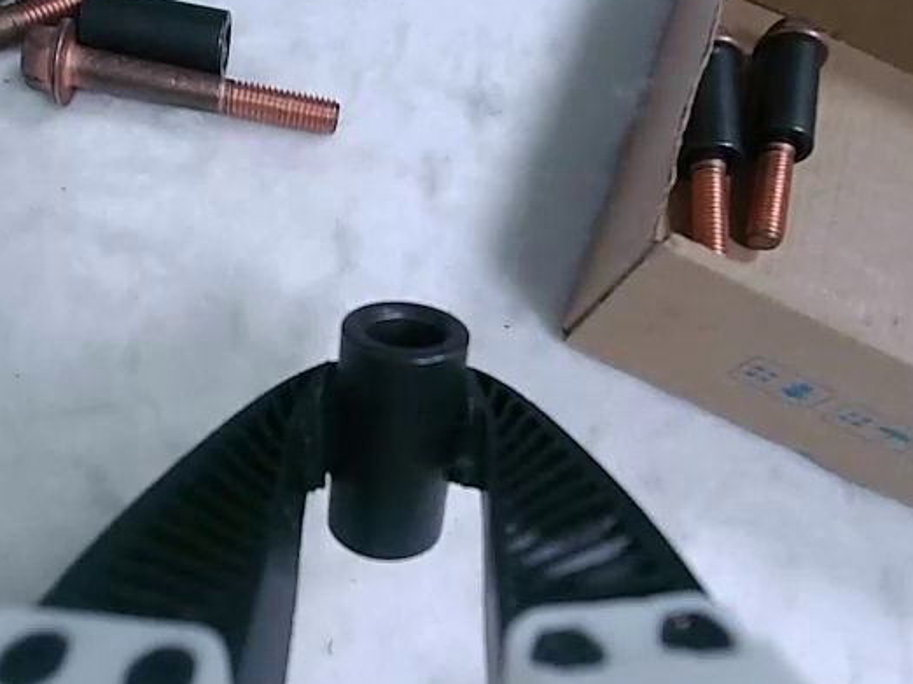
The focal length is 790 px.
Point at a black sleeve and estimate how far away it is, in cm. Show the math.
Position in the image: (403, 452)
Opposite edges: (404, 303), (404, 558)
Apparent size = 558 - 303 = 255 px
Actual size ≈ 4.1 cm
Distance = focal length · actual size / apparent size = 790 · 4.1 / 255 = 12.7 cm
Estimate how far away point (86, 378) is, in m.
0.166
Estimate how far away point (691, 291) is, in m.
0.149
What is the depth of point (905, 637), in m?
0.171
